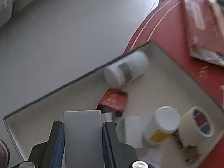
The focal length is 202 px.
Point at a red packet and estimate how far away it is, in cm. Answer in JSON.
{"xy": [113, 100], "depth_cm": 26.8}
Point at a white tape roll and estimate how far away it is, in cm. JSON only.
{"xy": [199, 121], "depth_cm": 25.4}
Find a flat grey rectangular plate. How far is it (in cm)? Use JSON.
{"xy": [82, 155], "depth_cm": 11.2}
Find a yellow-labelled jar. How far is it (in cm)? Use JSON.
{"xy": [162, 123], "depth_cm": 21.5}
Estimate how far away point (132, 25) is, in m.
1.13
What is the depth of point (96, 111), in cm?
12.0
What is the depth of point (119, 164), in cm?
7.9
